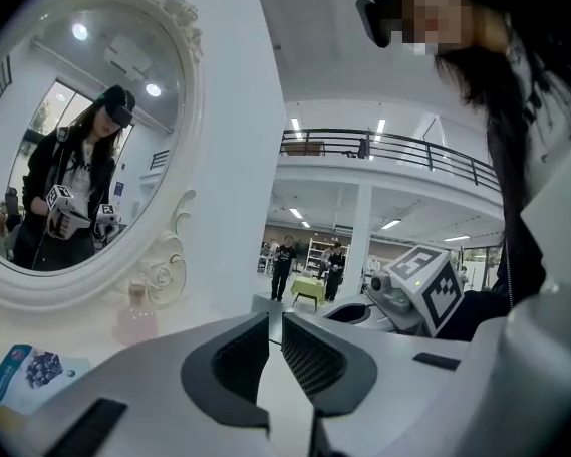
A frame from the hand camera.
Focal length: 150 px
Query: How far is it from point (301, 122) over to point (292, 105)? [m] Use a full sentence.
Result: Going straight from point (301, 122) to point (292, 105) covers 0.59 m.
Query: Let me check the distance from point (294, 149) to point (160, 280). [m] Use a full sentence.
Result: Measured in 3D, the distance from point (294, 149) to point (160, 280) is 3.34 m.
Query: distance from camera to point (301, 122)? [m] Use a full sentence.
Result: In this image, the depth of point (301, 122) is roughly 4.32 m.
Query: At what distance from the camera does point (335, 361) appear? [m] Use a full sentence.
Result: In this image, the depth of point (335, 361) is roughly 0.05 m.
